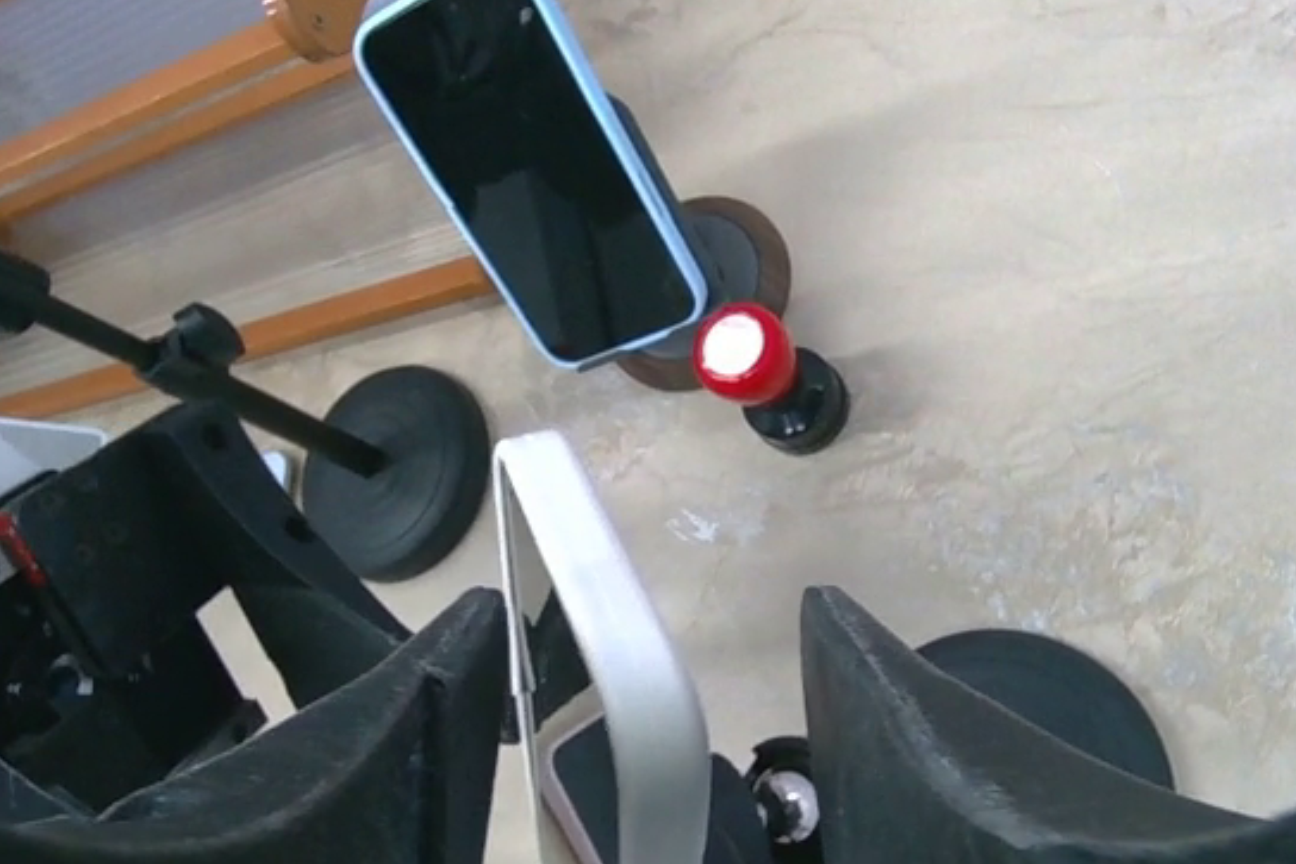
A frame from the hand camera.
Input: Please state which is bigger in real life, the phone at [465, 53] or the red-capped knob.
Output: phone
Input: Horizontal direction for moving the red-capped knob to the phone? (left/right)
Output: left
Input: The red-capped knob remains still. In the picture, must the phone travel down or up to get to it?
Output: down
